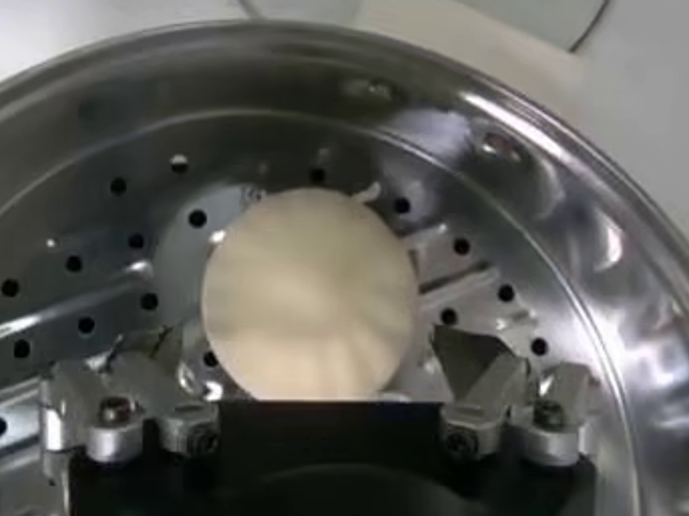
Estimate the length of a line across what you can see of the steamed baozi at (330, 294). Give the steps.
Real size ≈ 7.2 cm
Edges: (201, 294), (418, 294)
Apparent size = 418 − 201 = 217 px
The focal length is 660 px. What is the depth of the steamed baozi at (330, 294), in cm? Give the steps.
Distance = focal length × real size ÷ apparent size = 660 × 7.2 ÷ 217 = 21.9 cm
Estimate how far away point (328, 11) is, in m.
0.423
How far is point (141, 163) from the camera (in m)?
0.256
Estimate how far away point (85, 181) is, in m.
0.253
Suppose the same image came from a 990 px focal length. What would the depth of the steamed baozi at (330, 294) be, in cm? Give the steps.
Distance = focal length × real size ÷ apparent size = 990 × 7.2 ÷ 217 = 32.8 cm
